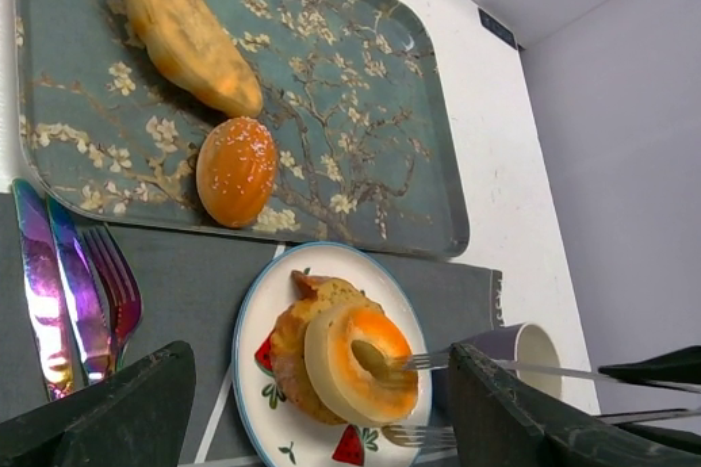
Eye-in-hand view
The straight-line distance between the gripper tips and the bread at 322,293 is 25cm.
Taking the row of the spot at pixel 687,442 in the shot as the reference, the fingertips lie above it.
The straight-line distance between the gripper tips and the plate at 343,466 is 28cm.
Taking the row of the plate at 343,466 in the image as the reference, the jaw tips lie above it.
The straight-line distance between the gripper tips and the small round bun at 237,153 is 25cm.
